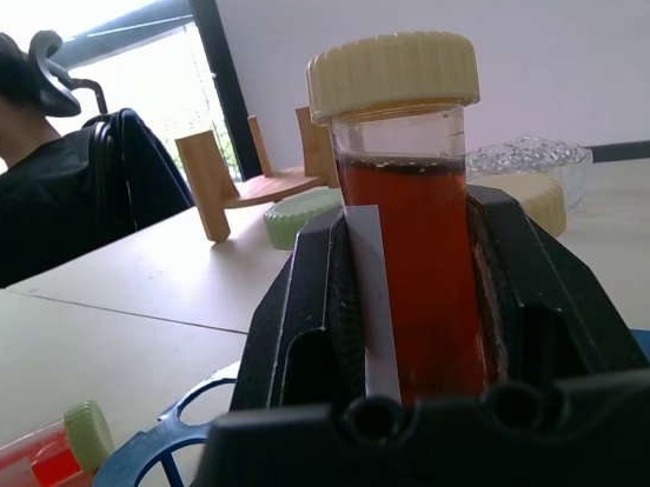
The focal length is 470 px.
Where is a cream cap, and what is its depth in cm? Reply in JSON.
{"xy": [395, 71], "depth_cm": 7.8}
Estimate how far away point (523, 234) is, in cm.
7.6
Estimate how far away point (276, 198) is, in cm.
54.8
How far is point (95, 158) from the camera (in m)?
0.958
